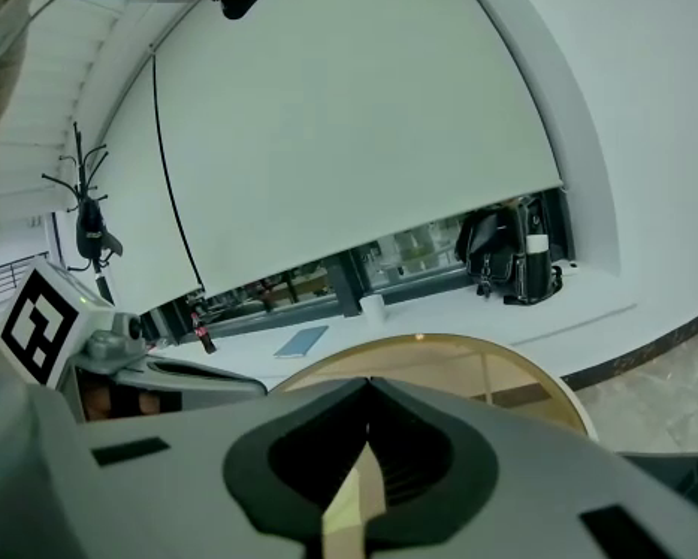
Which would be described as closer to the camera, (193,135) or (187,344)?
(193,135)

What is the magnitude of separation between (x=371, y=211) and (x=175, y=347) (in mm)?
1907

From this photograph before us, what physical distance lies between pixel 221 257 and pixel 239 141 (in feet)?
1.850

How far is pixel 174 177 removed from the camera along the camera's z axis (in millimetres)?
1069

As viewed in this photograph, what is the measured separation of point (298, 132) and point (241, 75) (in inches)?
18.43

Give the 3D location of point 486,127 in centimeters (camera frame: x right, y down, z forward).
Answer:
(43.1, -48.7, 55.5)

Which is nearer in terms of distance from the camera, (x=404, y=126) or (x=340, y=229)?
(x=404, y=126)

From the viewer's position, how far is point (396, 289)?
0.966 m

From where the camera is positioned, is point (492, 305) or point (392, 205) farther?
point (392, 205)

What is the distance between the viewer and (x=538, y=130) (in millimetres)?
495

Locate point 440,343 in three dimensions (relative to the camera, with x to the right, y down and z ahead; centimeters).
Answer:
(20.3, 14.5, 47.3)

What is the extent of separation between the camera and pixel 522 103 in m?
0.486

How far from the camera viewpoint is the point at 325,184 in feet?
2.587

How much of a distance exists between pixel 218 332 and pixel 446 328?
56.74 inches

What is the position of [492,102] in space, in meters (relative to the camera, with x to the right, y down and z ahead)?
(0.451, -0.574, 0.521)

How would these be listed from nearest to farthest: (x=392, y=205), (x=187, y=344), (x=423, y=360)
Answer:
(x=423, y=360)
(x=392, y=205)
(x=187, y=344)

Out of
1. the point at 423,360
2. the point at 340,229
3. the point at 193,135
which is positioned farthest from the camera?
the point at 193,135

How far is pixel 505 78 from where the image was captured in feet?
1.562

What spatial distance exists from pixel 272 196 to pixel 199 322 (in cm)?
81.6

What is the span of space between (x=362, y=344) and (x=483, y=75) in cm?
93.2

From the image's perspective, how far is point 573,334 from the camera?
47.6cm

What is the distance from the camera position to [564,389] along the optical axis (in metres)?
0.207

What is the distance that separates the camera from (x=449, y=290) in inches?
33.32
